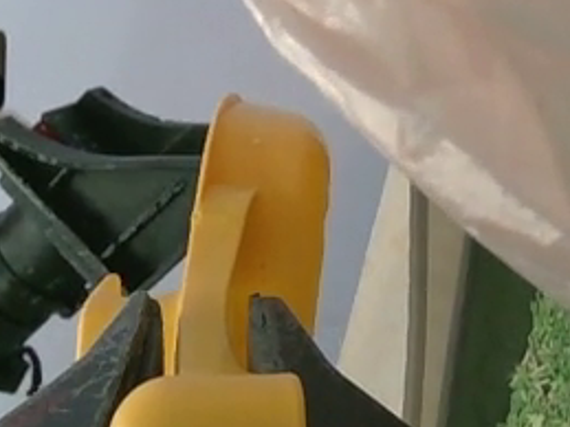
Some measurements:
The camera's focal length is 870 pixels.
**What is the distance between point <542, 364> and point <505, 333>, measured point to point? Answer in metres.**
approx 0.026 m

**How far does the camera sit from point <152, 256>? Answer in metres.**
Looks like 0.375 m.

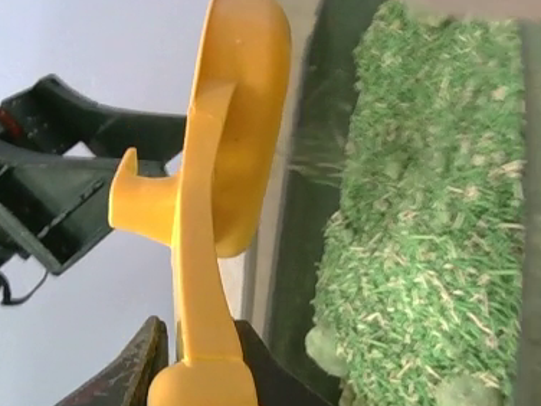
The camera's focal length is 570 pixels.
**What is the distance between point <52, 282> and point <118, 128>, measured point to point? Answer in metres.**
approx 0.449 m

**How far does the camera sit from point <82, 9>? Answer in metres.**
Looks like 0.758 m.

